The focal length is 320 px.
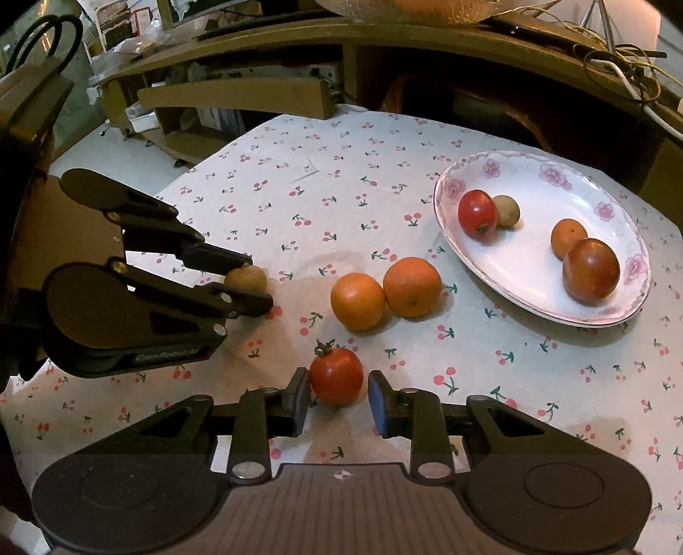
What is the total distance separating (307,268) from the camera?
22.0 cm

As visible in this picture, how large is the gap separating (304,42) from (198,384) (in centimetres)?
42.6

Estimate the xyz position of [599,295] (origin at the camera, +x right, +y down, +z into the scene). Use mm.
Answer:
(157, -3, 149)

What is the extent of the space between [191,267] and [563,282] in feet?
0.787

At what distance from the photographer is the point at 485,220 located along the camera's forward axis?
0.627ft

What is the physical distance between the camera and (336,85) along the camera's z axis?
1.203 feet

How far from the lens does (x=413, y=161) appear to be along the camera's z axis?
11.26 inches

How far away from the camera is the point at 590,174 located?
24.5cm

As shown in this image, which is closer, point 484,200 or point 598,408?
point 598,408

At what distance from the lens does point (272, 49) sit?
0.420 m

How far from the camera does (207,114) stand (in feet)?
2.204

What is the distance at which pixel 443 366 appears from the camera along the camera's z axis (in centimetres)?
16.8

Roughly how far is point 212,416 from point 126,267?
0.077 metres

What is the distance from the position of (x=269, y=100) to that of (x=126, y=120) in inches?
41.46

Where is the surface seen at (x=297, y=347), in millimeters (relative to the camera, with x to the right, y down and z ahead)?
(-28, 28, 186)

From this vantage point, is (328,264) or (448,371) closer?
(448,371)

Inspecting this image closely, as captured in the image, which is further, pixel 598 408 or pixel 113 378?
pixel 113 378

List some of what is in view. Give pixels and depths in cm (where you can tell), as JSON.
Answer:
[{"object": "flowered plate", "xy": [612, 203]}, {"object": "red tomato", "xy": [336, 375], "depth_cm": 13.4}]
